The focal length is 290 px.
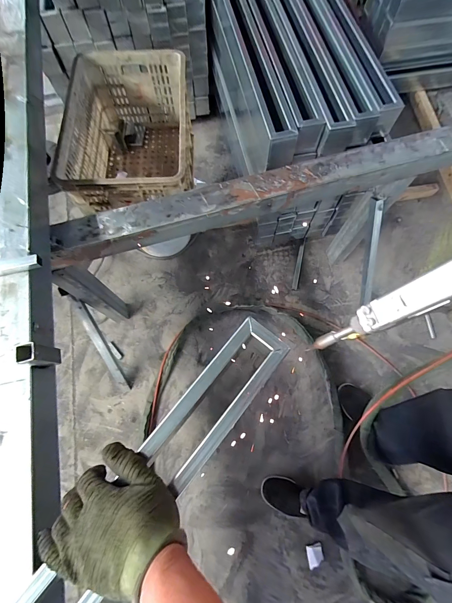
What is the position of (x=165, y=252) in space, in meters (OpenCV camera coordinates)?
(-0.293, -0.235, 1.394)

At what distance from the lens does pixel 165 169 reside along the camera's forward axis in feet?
3.52

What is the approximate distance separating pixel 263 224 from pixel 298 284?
331 millimetres

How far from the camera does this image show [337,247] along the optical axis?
126.1 centimetres

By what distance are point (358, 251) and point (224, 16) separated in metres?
1.06

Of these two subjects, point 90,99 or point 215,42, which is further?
point 215,42

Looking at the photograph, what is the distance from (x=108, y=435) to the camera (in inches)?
44.48

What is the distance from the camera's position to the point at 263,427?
1.15 meters

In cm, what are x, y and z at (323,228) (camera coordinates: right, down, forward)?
(44.7, -33.2, 132.6)

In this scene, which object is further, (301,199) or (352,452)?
(352,452)

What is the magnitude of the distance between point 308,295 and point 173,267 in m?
0.64

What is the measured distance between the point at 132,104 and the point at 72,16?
0.42 meters

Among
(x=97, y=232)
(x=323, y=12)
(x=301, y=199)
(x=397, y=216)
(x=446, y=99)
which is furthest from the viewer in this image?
(x=446, y=99)

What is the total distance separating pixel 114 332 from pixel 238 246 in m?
0.70

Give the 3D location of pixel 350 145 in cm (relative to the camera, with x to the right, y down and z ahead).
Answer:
(38.6, -48.2, 89.8)

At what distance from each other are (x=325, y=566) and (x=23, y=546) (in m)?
1.04

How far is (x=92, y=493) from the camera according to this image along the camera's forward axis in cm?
33.1

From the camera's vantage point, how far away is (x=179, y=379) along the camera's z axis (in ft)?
3.93

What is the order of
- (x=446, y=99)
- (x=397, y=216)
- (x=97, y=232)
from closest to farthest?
1. (x=97, y=232)
2. (x=397, y=216)
3. (x=446, y=99)

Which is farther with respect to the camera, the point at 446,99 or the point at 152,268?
the point at 446,99

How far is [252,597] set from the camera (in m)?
0.97

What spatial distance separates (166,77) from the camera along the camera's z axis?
0.97m

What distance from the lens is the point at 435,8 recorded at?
135.7cm
